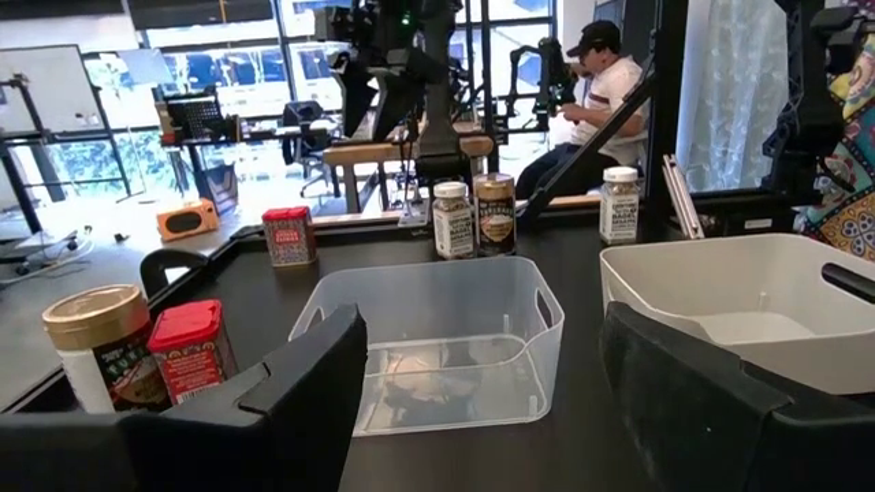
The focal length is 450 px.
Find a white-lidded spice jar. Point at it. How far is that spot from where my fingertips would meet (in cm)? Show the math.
Where the fingertips would meet: pixel (482, 331), depth ≈ 11.0 cm
White-lidded spice jar: pixel (618, 219), depth ≈ 66.1 cm
Forward = object depth − fingertip depth = 66.1 − 11.0 = 55.1 cm
Right of the fingertips ≈ 25.5 cm
Down from the fingertips ≈ -7.0 cm
Total distance = √(forward² + right² + down²) = √(55.1² + 25.5² + (-7.0)²) = 61.1 cm
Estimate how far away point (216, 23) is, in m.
3.267
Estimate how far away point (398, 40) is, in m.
0.468
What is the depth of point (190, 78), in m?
3.341
